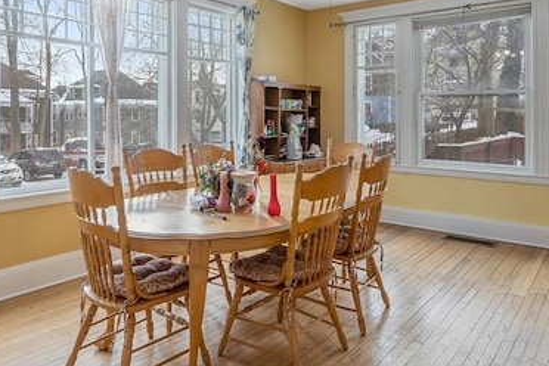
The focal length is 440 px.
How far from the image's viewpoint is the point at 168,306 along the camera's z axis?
2.86 metres

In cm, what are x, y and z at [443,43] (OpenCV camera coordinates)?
(194, -160, 489)

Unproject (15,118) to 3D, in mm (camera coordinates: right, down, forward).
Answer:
(-1902, -483, 3311)

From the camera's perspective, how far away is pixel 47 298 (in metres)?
3.28

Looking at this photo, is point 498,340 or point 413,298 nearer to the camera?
point 498,340

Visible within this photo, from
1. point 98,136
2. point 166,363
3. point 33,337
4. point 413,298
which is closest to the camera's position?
point 166,363

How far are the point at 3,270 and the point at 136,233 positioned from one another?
6.06ft

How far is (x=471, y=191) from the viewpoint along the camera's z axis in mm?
4816

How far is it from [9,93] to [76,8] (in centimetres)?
88

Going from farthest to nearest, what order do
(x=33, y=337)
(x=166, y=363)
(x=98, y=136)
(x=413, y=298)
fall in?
(x=98, y=136) > (x=413, y=298) > (x=33, y=337) > (x=166, y=363)

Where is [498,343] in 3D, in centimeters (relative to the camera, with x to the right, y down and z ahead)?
(129, 91, 261)

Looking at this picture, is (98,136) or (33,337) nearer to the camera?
(33,337)

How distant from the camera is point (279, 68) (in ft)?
18.2

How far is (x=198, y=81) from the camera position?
4.59 metres

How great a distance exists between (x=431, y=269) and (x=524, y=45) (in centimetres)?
253

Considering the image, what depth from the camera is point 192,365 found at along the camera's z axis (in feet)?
6.91

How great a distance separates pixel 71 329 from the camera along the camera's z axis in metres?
2.82

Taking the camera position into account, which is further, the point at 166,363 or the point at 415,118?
the point at 415,118

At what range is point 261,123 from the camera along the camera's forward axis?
16.5ft

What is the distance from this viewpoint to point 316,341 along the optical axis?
104 inches

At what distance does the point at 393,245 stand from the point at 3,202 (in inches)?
134

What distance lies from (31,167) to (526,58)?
4.66m

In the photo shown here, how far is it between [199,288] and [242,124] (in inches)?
120
